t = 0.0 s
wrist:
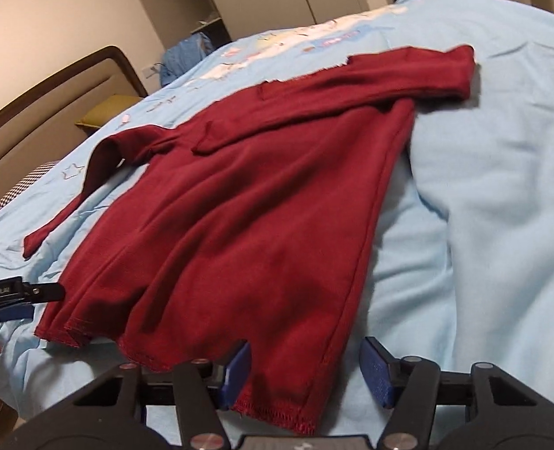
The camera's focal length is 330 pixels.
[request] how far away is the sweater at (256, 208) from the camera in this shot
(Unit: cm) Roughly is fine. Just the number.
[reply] 23
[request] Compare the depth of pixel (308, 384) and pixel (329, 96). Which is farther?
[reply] pixel (329, 96)
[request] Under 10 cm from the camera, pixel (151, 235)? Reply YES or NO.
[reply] NO.
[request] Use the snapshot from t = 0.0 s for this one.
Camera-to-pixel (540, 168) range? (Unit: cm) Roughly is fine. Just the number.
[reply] 17
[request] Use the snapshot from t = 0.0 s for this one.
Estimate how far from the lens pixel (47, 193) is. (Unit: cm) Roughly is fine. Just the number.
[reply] 75
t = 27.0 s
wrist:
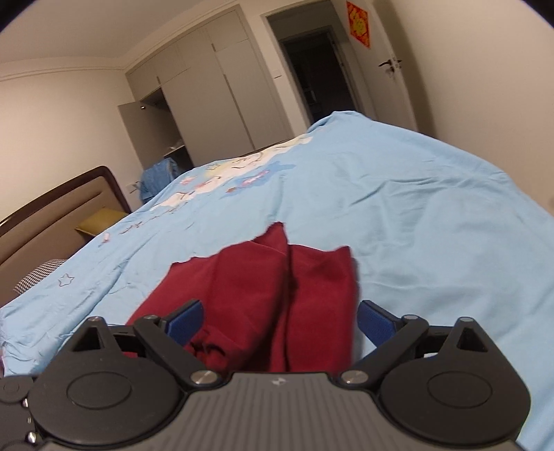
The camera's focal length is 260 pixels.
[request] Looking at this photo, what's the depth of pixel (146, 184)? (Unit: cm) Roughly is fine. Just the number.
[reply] 276
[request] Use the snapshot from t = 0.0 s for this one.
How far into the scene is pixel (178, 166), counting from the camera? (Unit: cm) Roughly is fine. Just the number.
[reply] 40
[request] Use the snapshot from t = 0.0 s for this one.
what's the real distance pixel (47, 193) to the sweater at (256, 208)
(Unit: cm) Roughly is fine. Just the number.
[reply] 82
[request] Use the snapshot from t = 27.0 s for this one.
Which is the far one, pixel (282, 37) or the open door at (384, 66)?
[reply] pixel (282, 37)
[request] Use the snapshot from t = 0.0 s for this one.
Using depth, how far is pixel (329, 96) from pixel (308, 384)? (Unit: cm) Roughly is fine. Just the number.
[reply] 30
